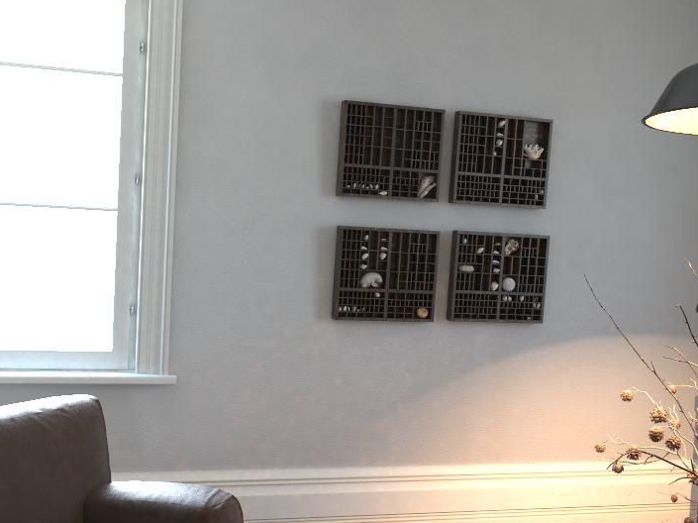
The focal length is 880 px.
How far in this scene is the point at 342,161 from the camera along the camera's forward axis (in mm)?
3830

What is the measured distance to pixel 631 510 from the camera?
4319mm

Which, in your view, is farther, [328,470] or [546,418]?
[546,418]

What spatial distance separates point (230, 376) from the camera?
3.79 m

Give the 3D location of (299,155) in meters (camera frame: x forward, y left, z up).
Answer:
(3.84, 0.22, 0.46)

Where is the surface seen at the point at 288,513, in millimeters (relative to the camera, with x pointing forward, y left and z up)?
(3832, 266, -1108)

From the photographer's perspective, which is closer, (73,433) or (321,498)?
(73,433)

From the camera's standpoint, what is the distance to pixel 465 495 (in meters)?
4.07

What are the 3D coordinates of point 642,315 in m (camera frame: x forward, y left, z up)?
(4.35, -1.45, -0.27)

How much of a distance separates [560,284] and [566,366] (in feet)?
1.30

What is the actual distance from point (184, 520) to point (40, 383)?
3.75 feet

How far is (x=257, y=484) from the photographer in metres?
3.81

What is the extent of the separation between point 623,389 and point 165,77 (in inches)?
103

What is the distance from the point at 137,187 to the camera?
3.71 m

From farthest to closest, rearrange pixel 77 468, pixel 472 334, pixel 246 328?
pixel 472 334, pixel 246 328, pixel 77 468

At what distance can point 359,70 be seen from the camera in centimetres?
391

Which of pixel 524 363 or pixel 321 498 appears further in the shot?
pixel 524 363

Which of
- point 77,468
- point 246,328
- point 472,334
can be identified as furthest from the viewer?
point 472,334

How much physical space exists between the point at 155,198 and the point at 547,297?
1.88 meters

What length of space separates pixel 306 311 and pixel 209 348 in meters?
0.45

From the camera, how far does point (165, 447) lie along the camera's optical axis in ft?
12.2

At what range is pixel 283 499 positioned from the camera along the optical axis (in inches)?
151

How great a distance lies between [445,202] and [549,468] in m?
1.38
